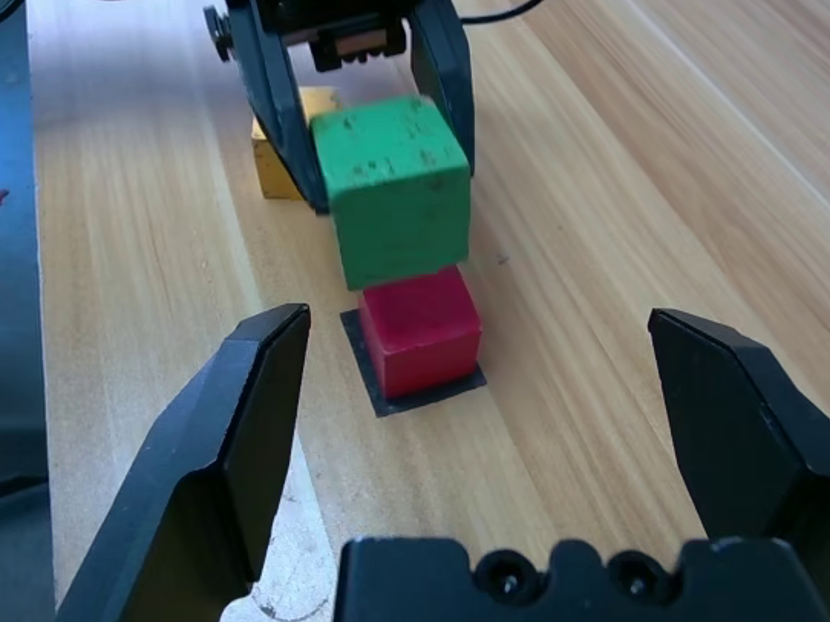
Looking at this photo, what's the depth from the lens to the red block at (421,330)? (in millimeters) 229 mm from the camera.
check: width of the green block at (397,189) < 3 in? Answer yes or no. yes
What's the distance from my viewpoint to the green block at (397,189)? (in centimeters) Maybe 17.0 cm.
